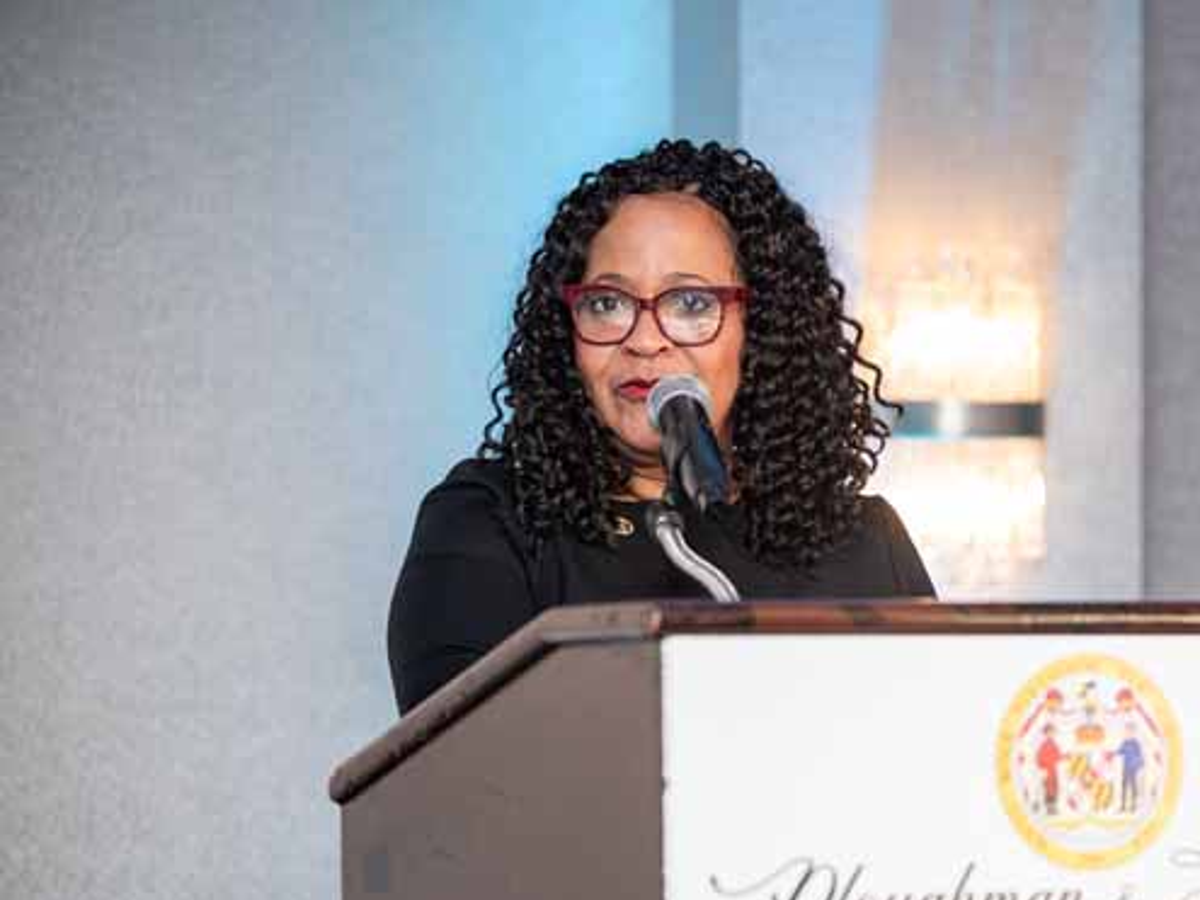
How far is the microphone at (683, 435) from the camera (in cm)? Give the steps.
Edges: (673, 376), (704, 511)
Real span parallel to the image plane ≈ 10.6 cm
Span in the image = √((704 - 673)² + (511 - 376)²) = 139 px
Focal length ≈ 4820 px
Distance = focal length × real span / span in the image = 4820 × 10.6 / 139 = 367.6 cm
